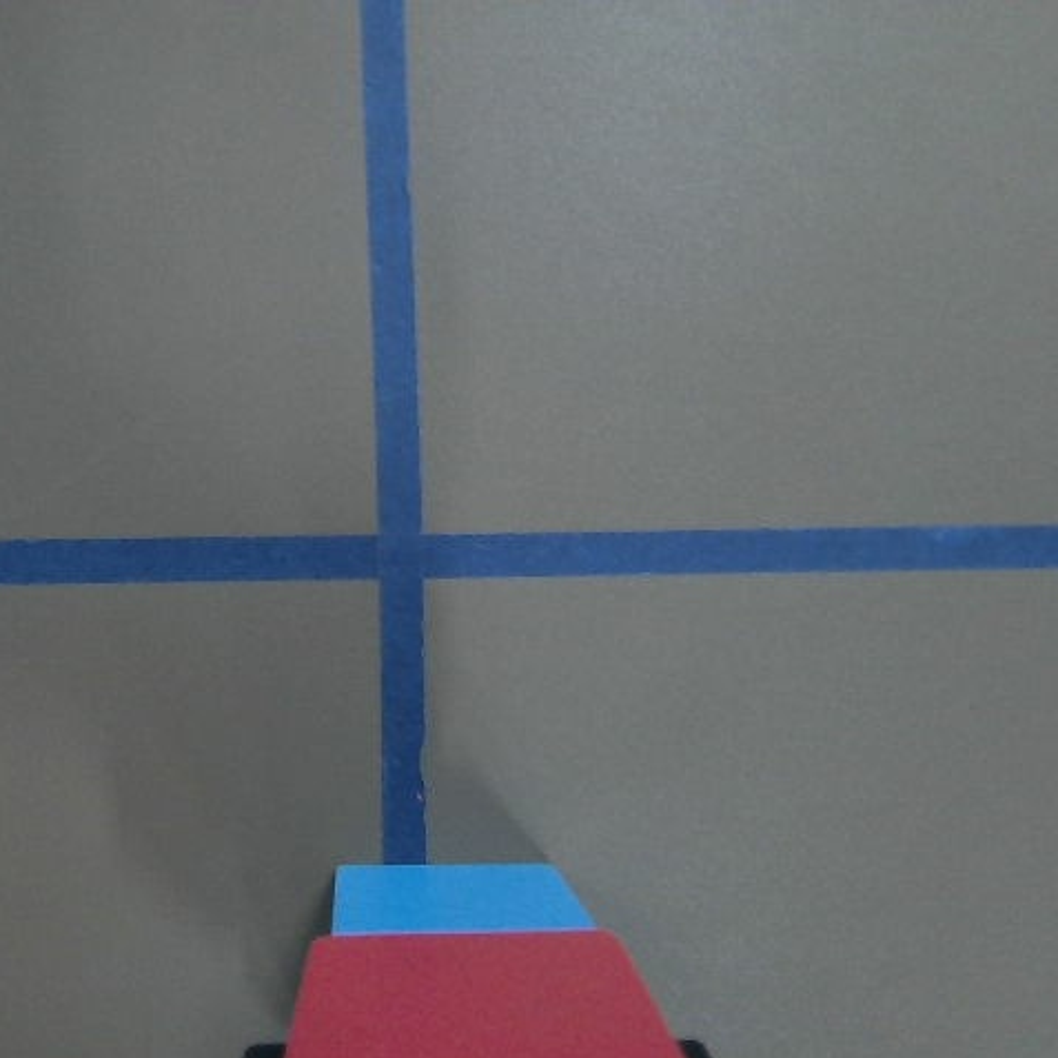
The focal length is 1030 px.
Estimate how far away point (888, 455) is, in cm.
23.8
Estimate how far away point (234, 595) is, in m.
0.23
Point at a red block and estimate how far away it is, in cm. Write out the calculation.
Position in the image: (471, 999)
Edge pixels: (300, 998), (650, 998)
Size in the image = 650 − 300 = 350 px
Real size ≈ 5.2 cm
Depth = focal length × real size / size in the image = 1030 × 5.2 / 350 = 15.3 cm
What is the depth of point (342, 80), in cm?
23.5
